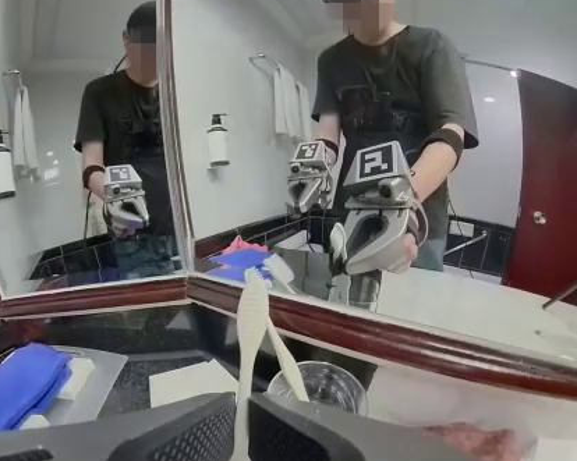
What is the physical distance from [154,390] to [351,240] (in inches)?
13.18

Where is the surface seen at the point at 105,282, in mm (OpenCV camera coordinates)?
(-250, 58, 215)

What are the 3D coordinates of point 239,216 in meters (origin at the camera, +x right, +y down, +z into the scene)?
(-0.192, -0.059, 0.830)

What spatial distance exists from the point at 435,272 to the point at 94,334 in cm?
90.4

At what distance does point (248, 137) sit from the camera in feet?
2.831

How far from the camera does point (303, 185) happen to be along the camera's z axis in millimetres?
500

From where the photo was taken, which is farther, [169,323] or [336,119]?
[336,119]

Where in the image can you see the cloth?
(13, 385)

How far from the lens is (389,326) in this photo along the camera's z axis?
0.153 meters

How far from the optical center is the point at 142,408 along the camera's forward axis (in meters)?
0.152

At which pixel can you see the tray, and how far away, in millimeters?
[101,372], 158 millimeters

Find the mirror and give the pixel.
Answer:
(75, 133)

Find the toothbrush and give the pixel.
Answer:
[243, 382]

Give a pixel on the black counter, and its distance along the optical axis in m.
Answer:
(145,334), 0.234 m

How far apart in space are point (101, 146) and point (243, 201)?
0.562 metres

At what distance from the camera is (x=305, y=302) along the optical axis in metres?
0.183

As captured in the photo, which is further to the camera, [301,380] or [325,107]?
[325,107]

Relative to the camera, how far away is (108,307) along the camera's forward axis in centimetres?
20.9

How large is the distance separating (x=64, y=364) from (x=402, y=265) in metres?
0.460

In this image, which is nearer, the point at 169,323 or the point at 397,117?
the point at 169,323

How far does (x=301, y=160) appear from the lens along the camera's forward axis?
51.3cm

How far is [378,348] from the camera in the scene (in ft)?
0.505
